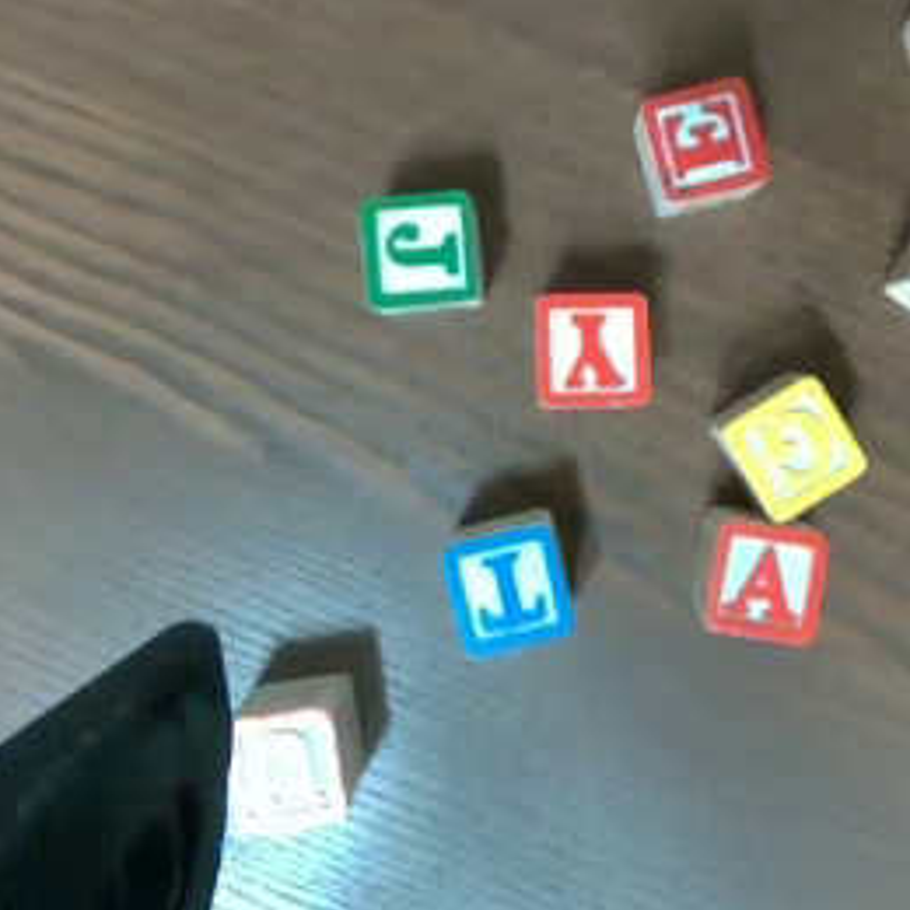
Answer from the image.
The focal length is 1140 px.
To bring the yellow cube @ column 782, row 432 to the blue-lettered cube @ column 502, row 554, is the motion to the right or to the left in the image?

Left

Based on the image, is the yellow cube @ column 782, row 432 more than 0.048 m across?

No

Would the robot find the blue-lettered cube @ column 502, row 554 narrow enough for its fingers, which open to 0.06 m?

Yes

